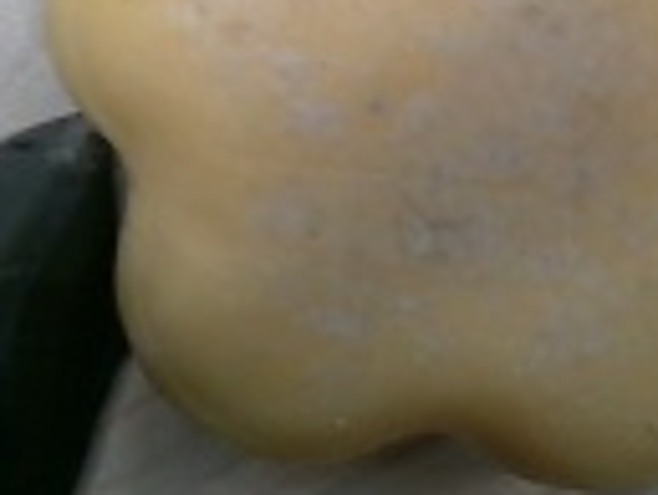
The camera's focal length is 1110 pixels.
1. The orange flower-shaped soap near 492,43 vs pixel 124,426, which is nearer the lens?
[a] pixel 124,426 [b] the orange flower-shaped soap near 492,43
b
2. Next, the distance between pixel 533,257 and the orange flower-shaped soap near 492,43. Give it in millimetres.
14mm
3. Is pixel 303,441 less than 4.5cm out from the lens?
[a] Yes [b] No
b
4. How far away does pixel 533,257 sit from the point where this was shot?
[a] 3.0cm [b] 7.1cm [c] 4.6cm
b
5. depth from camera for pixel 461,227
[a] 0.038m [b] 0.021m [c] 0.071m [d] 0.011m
c
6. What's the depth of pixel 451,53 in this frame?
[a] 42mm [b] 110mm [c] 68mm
c
